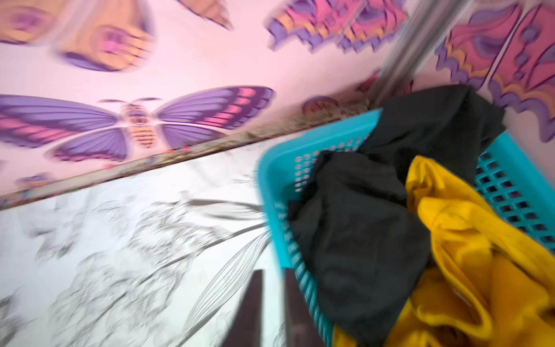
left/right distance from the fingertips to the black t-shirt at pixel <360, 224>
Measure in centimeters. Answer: 8.4 right
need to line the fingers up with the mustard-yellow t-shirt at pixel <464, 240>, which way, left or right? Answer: right
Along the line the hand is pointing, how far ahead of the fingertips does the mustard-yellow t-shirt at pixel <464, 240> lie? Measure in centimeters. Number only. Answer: 7.9
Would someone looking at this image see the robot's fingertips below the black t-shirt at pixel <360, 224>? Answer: yes
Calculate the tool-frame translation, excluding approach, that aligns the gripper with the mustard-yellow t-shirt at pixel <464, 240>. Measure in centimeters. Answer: 18.5 right and 5.3 down
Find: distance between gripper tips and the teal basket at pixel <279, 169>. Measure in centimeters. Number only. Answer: 13.0
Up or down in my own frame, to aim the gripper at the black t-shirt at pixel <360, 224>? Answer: down
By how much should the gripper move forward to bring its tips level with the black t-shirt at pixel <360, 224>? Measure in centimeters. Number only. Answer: 8.4
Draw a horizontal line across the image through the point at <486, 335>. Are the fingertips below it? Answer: no
